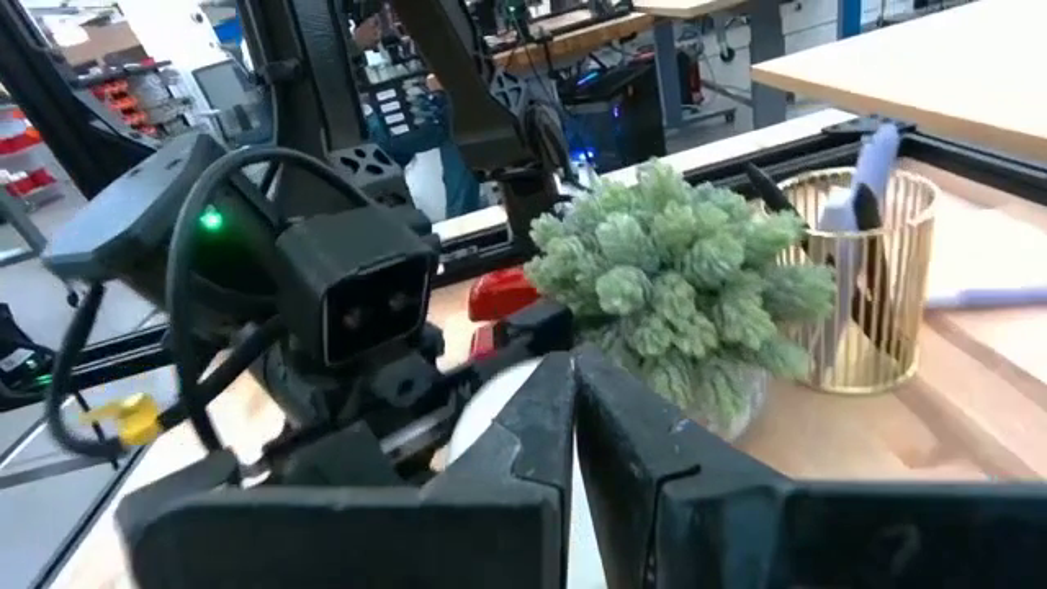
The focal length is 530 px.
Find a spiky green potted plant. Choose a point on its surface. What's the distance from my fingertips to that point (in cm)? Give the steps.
Where the fingertips would meet: at (573, 386), depth ≈ 10.9 cm
Spiky green potted plant: at (656, 260), depth ≈ 23.5 cm
Forward = object depth − fingertip depth = 23.5 − 10.9 = 12.6 cm
Right of the fingertips ≈ 4.9 cm
Down from the fingertips ≈ -3.4 cm
Straight-line distance = √(forward² + right² + down²) = √(12.6² + 4.9² + (-3.4)²) = 13.9 cm
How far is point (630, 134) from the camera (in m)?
2.46
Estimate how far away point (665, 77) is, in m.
2.43
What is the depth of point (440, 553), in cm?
3.4
